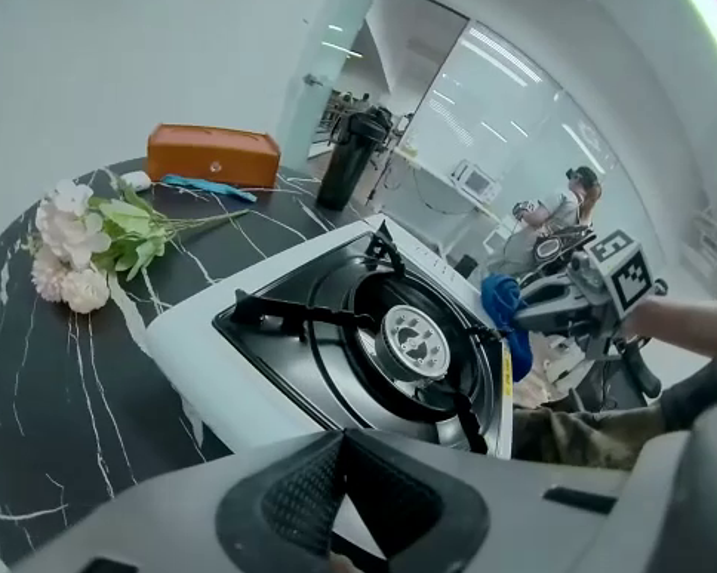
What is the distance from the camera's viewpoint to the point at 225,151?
1.122 feet

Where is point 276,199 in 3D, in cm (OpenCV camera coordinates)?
(-15.9, -17.6, 41.5)

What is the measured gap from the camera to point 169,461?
0.309 feet

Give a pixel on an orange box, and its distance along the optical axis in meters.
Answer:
(214,160), 0.339 meters

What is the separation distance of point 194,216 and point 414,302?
325 mm

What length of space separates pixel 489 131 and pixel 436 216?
3.587 feet

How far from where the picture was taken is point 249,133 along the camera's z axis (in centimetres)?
43.3

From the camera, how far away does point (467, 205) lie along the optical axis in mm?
2172

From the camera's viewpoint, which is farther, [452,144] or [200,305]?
[452,144]

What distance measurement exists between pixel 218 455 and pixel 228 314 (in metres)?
0.107

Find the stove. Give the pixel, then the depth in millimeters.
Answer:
[218,364], 105 millimeters

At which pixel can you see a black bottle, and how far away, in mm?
[350,160], 418 mm

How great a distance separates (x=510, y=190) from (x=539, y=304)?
2.713m

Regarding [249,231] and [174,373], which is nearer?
[174,373]

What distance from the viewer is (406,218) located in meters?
2.421

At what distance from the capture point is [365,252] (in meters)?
0.229

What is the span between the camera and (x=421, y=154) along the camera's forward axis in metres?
2.222

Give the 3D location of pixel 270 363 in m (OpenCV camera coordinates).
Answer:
(-0.050, 0.043, 0.115)

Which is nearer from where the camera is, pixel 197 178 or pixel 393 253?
pixel 393 253

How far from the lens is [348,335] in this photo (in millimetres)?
144
